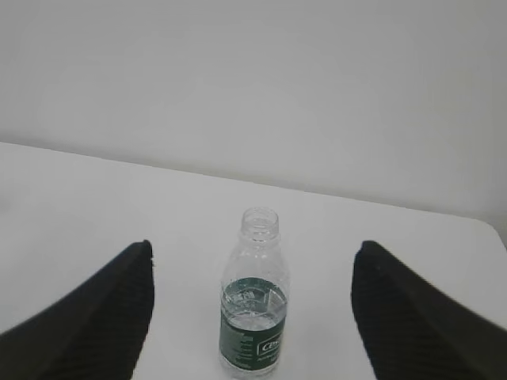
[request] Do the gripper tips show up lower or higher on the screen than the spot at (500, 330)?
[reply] higher
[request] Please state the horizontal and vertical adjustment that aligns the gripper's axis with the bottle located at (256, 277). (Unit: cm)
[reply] 0.6 cm to the right, 13.4 cm down
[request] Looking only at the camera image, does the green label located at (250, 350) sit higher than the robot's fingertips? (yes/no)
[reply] no
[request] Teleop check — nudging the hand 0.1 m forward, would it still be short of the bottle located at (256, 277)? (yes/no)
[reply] yes
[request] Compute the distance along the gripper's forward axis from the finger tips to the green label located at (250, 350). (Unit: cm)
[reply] about 14.5 cm
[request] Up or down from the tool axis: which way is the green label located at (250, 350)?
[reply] down
